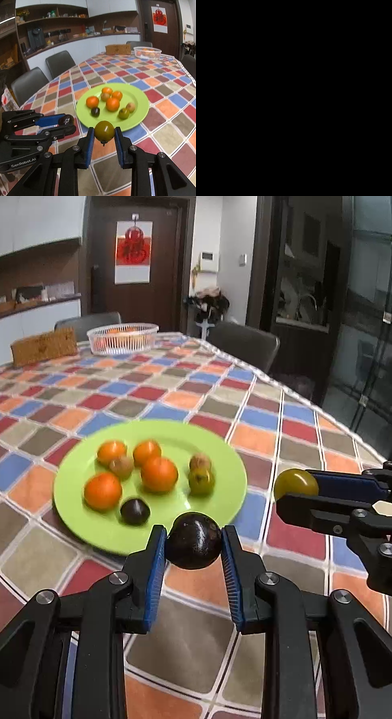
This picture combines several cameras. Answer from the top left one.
Distance of the green tomato at column 104, row 130 from the lens?
=> 10.9 cm.
Given 110 cm, is the spot at pixel column 103, row 61 nearer the camera than that?
=> Yep.
how far away is the spot at pixel column 91, row 84 from the camera in this shot
=> 43.7 cm.
Depth check: is the spot at pixel column 101, row 185 in front of the spot at pixel column 172, row 42 from the camera's point of view?
=> Yep.
Find the depth of the spot at pixel column 43, row 35.
=> 112.0 cm.
Could you estimate how far the spot at pixel column 146, row 38 is from the camera?
=> 173.4 cm.
